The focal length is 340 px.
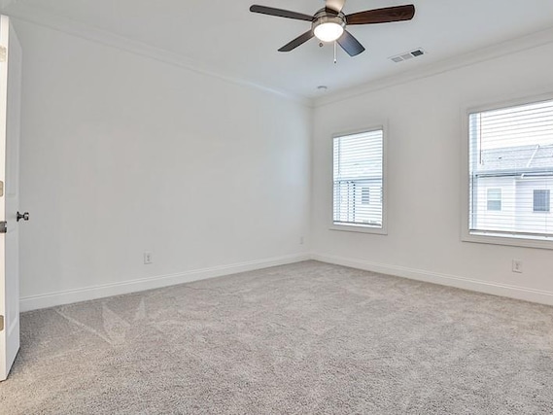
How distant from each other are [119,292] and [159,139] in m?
1.69

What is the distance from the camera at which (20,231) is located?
2.99 meters

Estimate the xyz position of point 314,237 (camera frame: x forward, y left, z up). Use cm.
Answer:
(549, -62, -49)

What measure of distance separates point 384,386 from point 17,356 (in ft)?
7.28

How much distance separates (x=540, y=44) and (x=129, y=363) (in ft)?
14.6

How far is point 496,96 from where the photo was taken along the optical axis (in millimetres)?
3503

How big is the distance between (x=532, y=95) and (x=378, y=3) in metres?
1.84

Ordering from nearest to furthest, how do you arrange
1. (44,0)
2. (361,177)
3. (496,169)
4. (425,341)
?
(425,341) → (44,0) → (496,169) → (361,177)

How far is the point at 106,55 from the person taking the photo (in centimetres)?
343

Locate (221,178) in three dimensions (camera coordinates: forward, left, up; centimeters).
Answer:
(436, 71, 38)

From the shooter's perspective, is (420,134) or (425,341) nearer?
(425,341)

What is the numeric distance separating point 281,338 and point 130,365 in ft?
3.22

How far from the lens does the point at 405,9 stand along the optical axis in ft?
7.46

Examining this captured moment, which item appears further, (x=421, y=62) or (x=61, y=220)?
(x=421, y=62)

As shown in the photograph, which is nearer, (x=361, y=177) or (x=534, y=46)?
(x=534, y=46)

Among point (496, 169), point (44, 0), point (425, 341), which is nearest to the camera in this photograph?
point (425, 341)

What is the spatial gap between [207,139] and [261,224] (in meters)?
1.41

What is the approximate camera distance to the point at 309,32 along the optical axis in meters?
2.69

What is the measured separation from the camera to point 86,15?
307 cm

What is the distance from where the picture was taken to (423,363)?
2.03 meters

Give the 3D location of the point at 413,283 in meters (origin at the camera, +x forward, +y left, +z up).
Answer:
(3.99, -1.64, -0.91)

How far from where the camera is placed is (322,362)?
2064 mm

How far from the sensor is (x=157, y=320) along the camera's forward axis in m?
2.79
